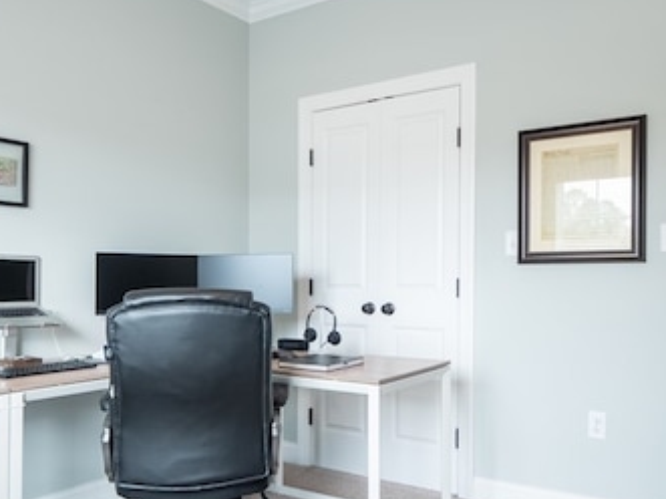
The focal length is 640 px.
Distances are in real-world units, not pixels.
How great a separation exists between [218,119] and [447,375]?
83.9 inches

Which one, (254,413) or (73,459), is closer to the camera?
(254,413)

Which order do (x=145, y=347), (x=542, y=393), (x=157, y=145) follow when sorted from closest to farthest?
(x=145, y=347) → (x=542, y=393) → (x=157, y=145)

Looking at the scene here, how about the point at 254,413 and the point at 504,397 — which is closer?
the point at 254,413

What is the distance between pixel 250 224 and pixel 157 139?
0.83 meters

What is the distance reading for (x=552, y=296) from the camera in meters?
2.97

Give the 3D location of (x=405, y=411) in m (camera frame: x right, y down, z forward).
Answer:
(0.40, 0.89, 3.44)

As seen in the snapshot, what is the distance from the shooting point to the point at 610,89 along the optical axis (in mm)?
2876

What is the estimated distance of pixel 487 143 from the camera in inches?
126

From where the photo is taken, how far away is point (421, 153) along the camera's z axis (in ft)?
11.2

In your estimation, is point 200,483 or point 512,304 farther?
point 512,304

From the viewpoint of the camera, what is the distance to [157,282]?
10.5 ft

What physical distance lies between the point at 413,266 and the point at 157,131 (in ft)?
5.12

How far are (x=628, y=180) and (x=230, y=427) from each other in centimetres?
199

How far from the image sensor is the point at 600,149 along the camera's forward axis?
2879 mm

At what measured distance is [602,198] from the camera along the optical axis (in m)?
2.86

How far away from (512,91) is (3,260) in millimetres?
2443

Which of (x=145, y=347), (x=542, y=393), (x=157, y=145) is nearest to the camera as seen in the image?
(x=145, y=347)

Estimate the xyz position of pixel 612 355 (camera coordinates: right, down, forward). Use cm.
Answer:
(125, 48, 280)

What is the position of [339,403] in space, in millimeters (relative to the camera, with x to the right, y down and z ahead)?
(38, 905, 3692)

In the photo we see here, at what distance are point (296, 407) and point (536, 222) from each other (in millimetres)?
1811

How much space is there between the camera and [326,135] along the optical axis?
379cm

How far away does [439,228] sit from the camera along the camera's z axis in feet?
11.0
